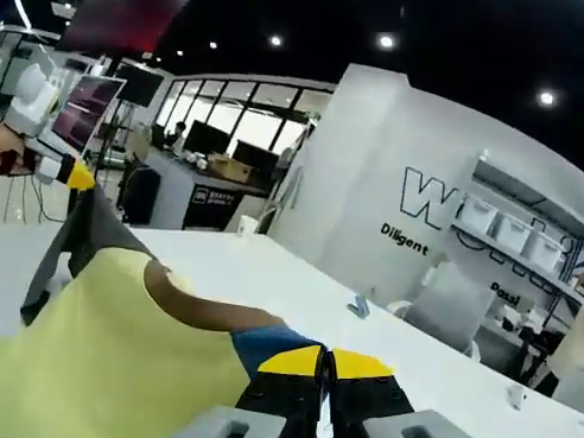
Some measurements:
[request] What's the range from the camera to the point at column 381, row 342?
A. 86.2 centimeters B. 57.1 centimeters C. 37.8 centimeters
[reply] B. 57.1 centimeters
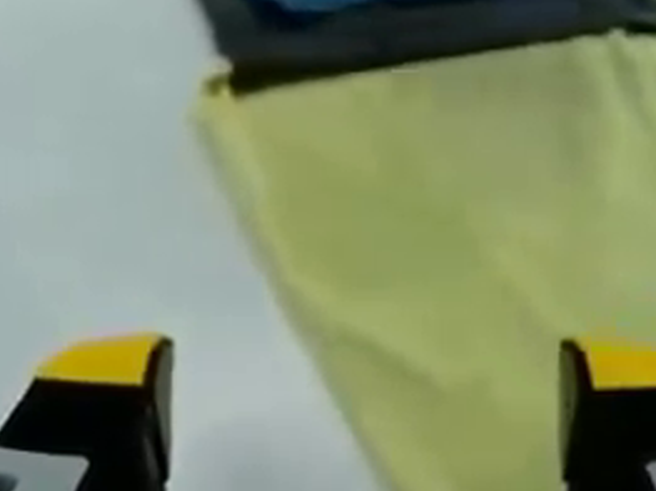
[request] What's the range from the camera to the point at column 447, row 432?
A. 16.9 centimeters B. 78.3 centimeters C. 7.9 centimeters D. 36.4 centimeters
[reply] A. 16.9 centimeters
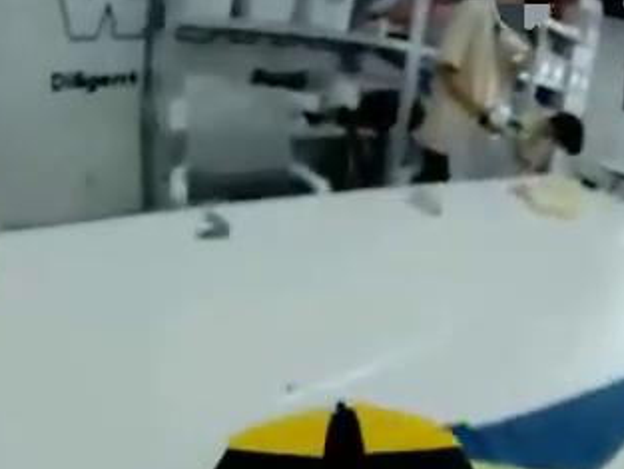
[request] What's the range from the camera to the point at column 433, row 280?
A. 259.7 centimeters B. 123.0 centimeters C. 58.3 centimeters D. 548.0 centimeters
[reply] C. 58.3 centimeters
